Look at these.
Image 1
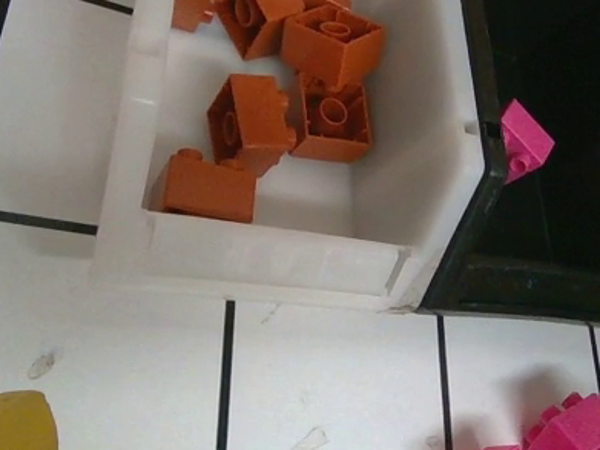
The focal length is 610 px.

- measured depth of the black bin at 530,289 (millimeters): 252
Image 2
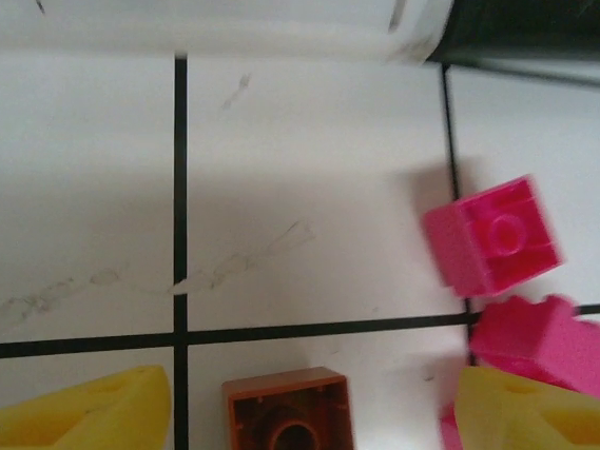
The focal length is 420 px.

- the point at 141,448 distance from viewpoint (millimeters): 80
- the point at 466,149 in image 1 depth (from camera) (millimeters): 207
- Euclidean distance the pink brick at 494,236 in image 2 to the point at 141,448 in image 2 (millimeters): 116
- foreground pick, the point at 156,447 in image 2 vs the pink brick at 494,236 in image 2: point at 156,447 in image 2
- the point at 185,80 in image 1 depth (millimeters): 259
